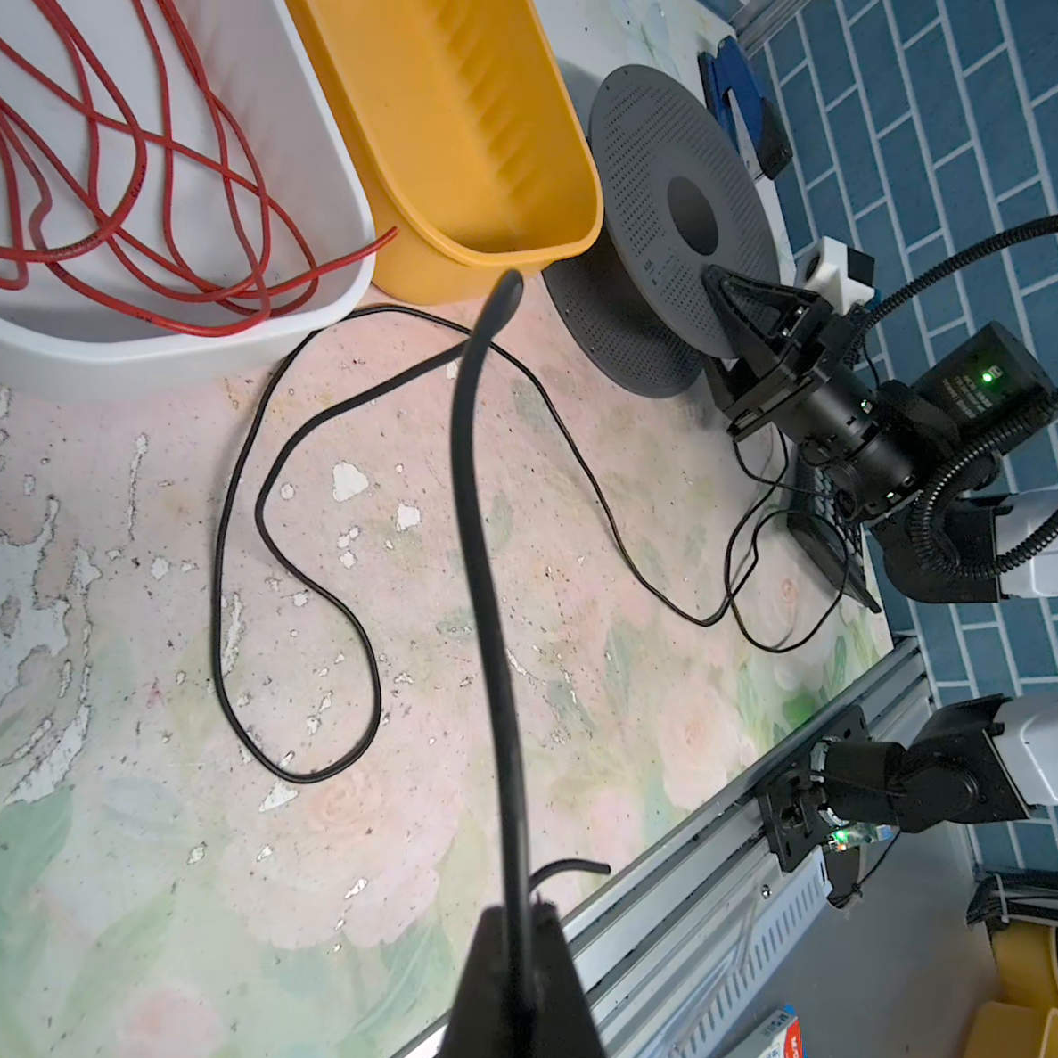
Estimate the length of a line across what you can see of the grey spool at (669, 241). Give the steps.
Actual span ≈ 21.2 cm
Opposite edges: (627, 389), (707, 112)
Span in pixels = √((707 − 627)² + (389 − 112)²) = 288 px
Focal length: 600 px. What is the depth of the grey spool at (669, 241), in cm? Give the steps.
Depth = focal length × actual span / span in pixels = 600 × 21.2 / 288 = 44.2 cm
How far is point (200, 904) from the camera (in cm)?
23.7
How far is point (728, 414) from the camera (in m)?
0.454
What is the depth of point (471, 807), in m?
0.319
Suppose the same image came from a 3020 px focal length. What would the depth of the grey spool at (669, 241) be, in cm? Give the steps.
Depth = focal length × actual span / span in pixels = 3020 × 21.2 / 288 = 222.3 cm
